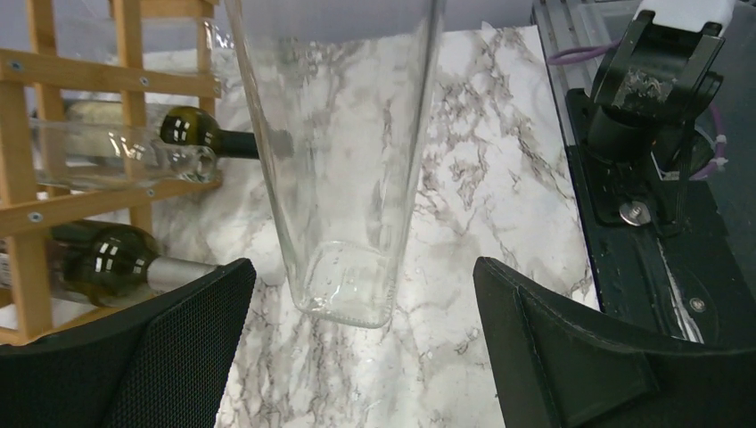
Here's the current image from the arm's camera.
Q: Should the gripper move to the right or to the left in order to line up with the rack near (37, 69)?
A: left
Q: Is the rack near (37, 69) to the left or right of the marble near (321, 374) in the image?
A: left
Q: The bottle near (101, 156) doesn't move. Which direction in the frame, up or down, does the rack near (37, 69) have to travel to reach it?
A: down
